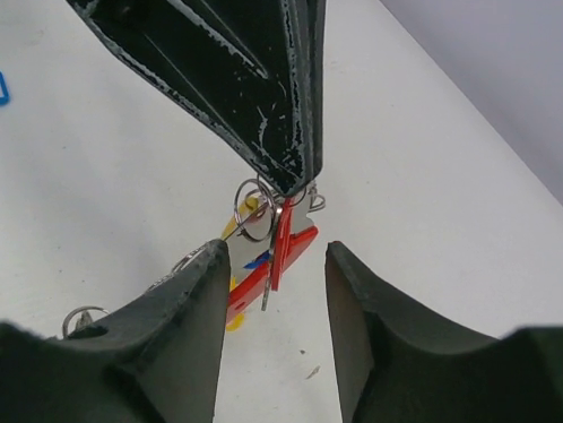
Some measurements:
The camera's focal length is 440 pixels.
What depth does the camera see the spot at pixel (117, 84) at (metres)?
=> Looks like 0.423 m.
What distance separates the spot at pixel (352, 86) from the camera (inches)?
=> That's 22.8 in.
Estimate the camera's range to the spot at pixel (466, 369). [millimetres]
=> Somewhere near 44 mm.
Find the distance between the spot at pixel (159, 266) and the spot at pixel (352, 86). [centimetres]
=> 37.4 cm or so.
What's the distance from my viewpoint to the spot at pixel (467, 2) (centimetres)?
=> That's 68.7 cm.
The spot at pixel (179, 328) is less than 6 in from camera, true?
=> Yes
